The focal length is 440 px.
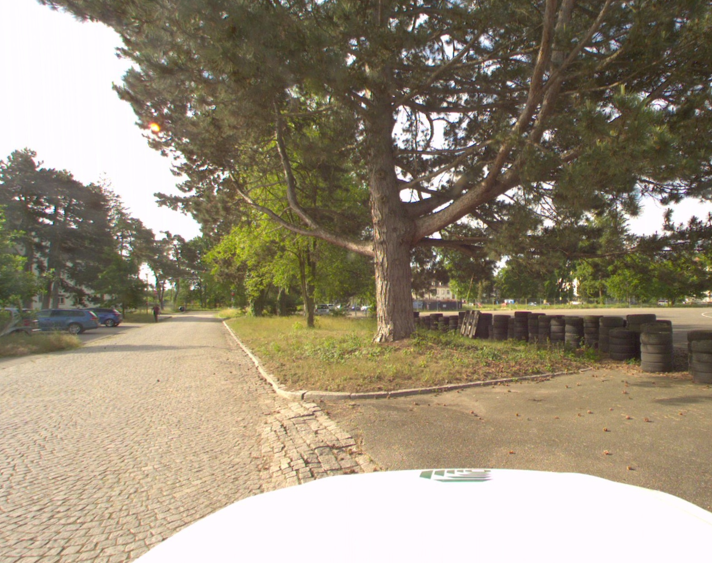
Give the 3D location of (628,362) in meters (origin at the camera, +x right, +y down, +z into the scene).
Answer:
(6.44, 1.87, 9.16)

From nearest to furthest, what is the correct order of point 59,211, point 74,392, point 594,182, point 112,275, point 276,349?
point 594,182, point 74,392, point 276,349, point 112,275, point 59,211

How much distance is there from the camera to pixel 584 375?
785cm

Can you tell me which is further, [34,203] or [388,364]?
[34,203]

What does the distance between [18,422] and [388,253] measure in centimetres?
724

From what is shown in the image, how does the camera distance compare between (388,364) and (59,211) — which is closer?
(388,364)

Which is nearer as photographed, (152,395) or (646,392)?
(646,392)

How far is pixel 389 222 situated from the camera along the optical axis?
11158 millimetres

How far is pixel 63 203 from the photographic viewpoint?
55553 millimetres

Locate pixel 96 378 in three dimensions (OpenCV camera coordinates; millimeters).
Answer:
(-5441, 2121, 10924)

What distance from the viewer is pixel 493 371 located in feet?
26.5

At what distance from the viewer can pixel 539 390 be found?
6.83 m

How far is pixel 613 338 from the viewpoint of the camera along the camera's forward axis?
962 centimetres

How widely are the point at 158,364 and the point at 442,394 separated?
885cm

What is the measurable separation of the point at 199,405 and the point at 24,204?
5705 cm

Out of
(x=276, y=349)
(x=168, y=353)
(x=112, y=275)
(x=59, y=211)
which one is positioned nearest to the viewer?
(x=276, y=349)

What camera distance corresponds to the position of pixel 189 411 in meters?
7.10

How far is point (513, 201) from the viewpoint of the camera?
7054mm

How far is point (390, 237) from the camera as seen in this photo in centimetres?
1115

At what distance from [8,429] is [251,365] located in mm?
6145

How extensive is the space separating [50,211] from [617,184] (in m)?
67.2

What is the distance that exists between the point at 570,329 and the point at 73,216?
5566 cm

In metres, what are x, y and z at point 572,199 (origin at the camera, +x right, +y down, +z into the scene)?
(2.35, -0.89, 4.39)
